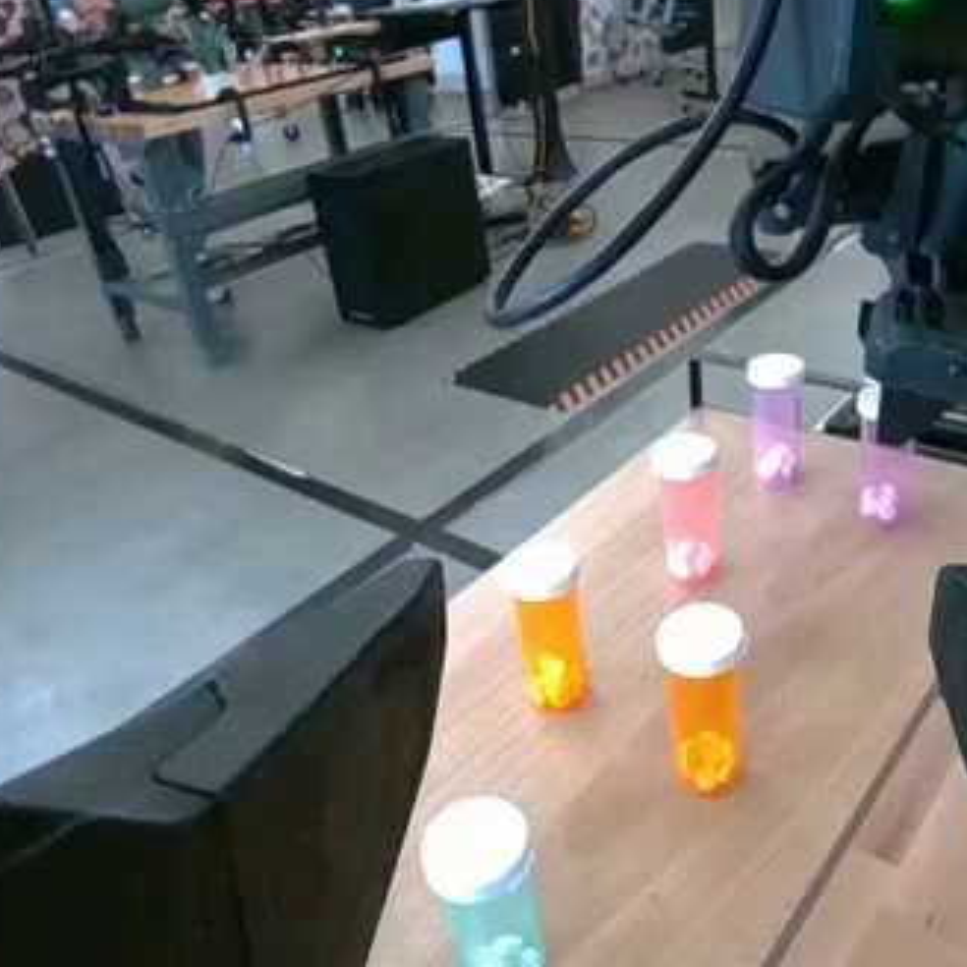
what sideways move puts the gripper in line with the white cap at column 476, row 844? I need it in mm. left by 46 mm
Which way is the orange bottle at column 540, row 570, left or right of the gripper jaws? left
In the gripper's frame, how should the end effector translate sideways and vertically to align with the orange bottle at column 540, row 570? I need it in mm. left by 39 mm, down by 98 mm
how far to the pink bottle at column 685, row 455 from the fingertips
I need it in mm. ~286 mm
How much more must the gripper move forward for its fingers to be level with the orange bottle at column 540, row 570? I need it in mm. ~199 mm
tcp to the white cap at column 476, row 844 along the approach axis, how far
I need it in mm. ~89 mm
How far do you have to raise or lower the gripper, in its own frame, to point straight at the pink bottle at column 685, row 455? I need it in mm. down by 83 mm
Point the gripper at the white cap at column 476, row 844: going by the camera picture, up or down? down
